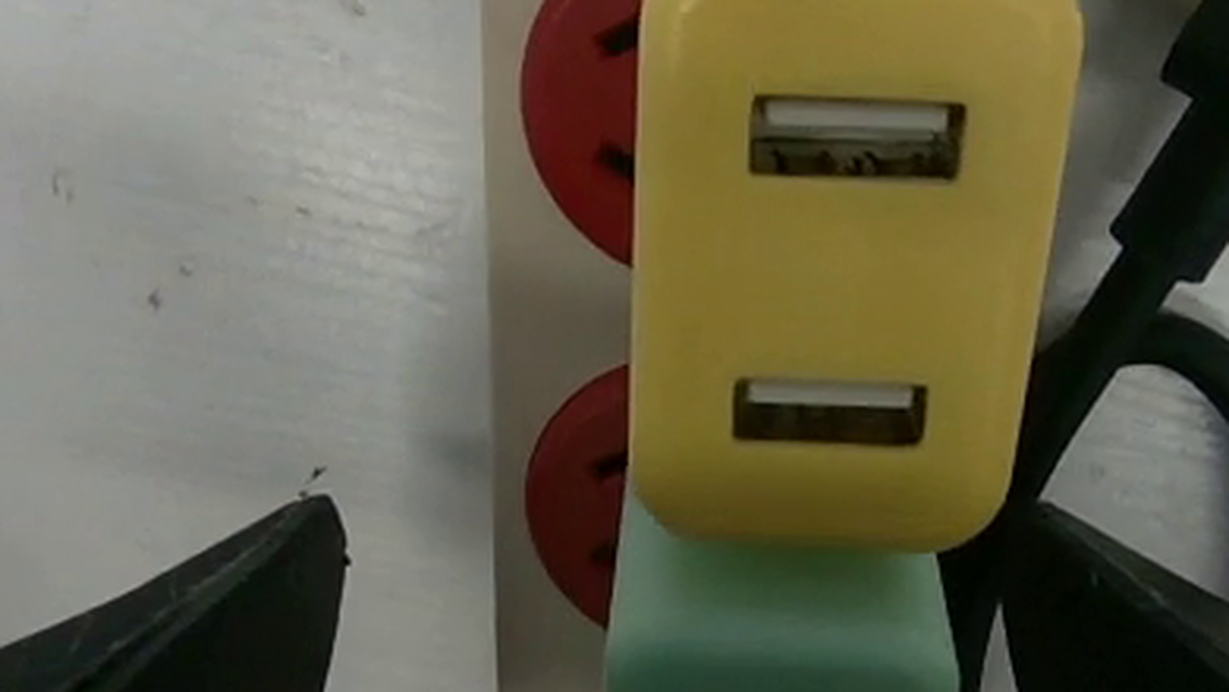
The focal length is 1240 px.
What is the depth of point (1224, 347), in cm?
15.0
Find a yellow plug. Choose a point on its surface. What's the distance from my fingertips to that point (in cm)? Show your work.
Where the fingertips would meet: at (667, 533), depth ~ 14.9 cm
Yellow plug: at (859, 58), depth ~ 7.0 cm
Ahead = object depth - fingertip depth = 7.0 - 14.9 = -7.9 cm
Right of the fingertips ~ 1.2 cm
Down from the fingertips ~ -3.6 cm
Distance = sqrt(ahead**2 + right**2 + down**2) = sqrt((-7.9)**2 + 1.2**2 + (-3.6)**2) = 8.8 cm
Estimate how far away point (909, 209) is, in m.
0.074
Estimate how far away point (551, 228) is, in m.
0.129
